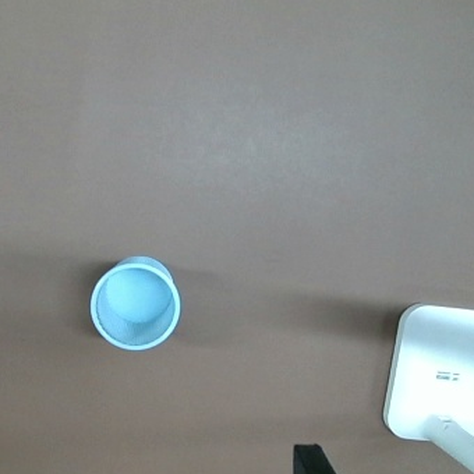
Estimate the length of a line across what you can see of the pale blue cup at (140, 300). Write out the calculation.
True size ≈ 9.6 cm
Edge pixels: (104, 337), (169, 272)
Size in the image = √((169 - 104)² + (337 - 272)²) = 92 px
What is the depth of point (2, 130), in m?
0.611
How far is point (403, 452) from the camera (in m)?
0.676
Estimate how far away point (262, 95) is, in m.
0.612
